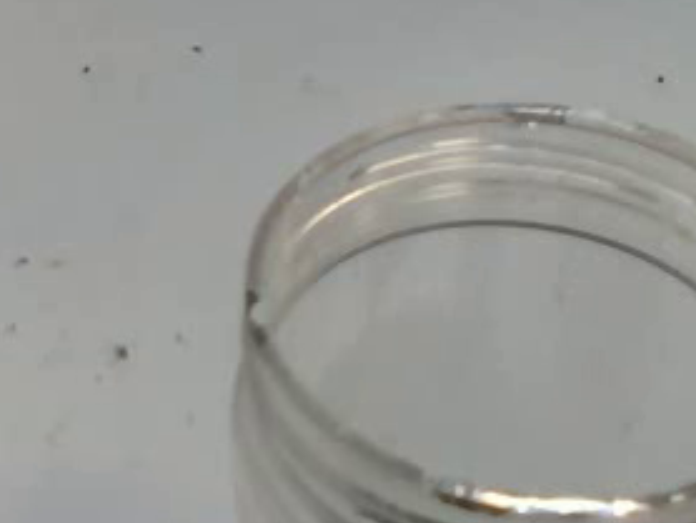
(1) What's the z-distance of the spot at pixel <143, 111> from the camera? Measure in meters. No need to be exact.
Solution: 0.51
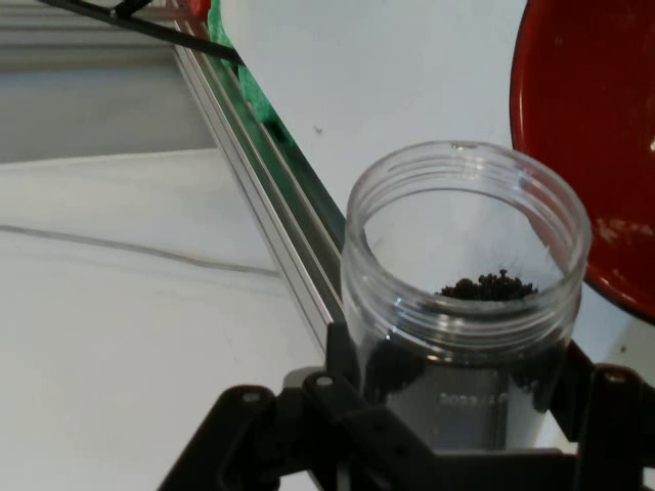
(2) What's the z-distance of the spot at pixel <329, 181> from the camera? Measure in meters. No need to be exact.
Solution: 0.55
